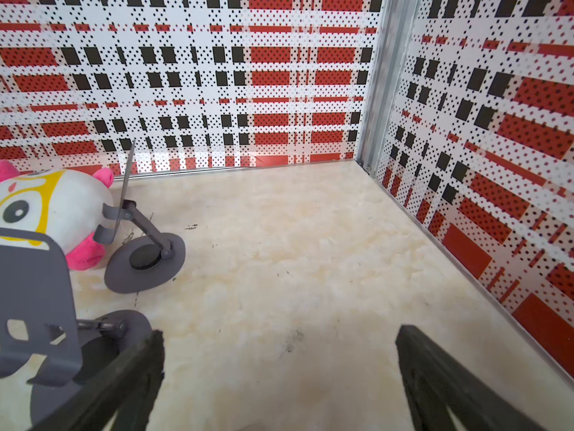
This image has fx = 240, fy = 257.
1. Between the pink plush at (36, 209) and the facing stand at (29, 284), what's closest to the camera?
the facing stand
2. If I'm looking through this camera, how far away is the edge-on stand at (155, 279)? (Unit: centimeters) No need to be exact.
25 cm
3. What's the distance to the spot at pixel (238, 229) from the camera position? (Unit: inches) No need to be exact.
12 in
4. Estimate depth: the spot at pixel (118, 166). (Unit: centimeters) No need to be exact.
45 cm
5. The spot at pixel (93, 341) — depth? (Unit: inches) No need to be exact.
8 in
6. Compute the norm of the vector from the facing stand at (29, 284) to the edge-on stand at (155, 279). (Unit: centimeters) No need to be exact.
12 cm
